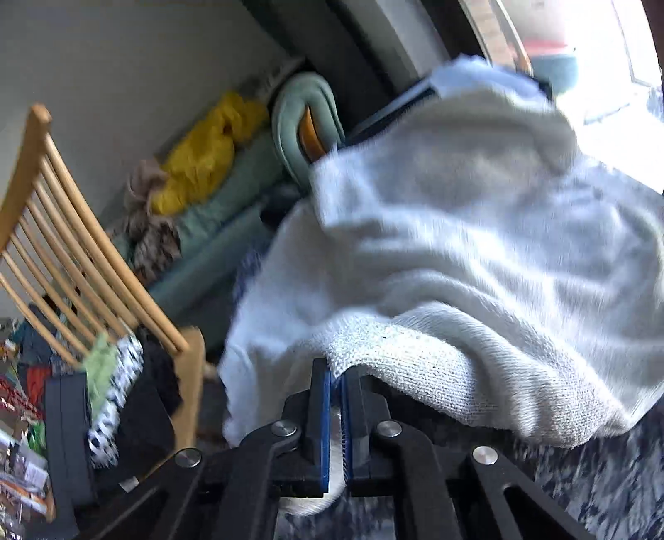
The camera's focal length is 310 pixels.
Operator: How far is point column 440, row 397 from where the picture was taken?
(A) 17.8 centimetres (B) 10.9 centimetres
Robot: B
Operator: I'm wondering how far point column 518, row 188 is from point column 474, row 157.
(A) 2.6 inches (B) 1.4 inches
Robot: A
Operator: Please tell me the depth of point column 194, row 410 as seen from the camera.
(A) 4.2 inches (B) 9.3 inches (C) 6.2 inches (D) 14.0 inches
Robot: D
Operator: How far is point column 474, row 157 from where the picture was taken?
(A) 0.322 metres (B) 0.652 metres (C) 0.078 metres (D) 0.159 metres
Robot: A
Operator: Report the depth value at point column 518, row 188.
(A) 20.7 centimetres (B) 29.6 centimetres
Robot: B
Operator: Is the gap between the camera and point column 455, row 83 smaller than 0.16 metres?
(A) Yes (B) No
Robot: B
